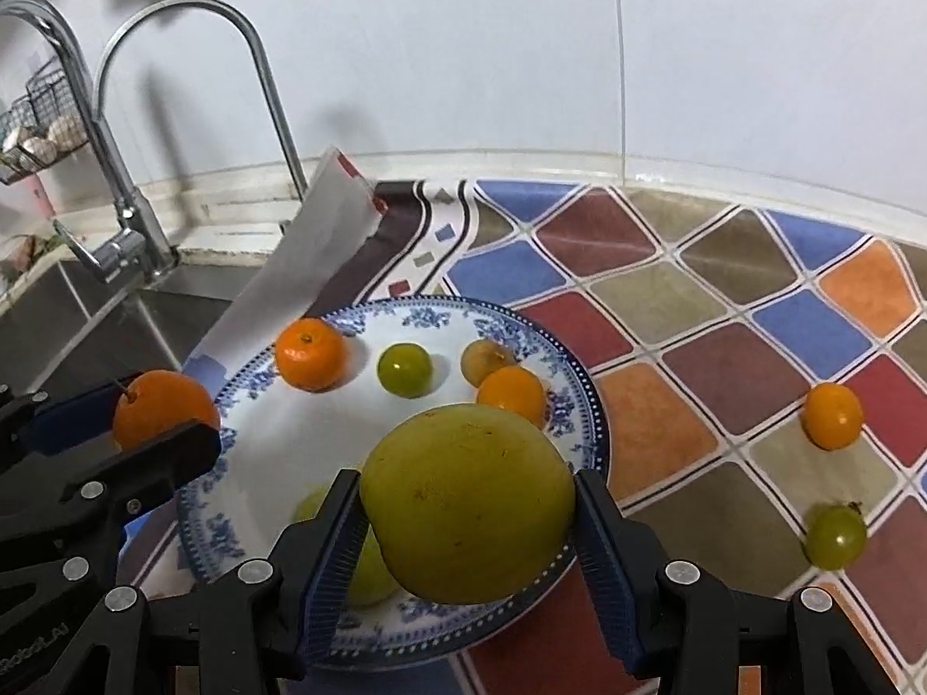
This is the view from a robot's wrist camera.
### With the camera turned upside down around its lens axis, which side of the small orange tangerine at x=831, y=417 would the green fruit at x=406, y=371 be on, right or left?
right

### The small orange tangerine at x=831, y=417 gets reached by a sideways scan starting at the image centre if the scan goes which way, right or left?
right

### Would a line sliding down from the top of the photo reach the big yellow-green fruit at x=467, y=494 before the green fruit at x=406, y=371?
no

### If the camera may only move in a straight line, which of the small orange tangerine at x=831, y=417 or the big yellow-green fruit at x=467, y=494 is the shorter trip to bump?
the big yellow-green fruit

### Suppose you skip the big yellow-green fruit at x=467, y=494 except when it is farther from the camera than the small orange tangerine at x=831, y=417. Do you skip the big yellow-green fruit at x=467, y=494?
yes

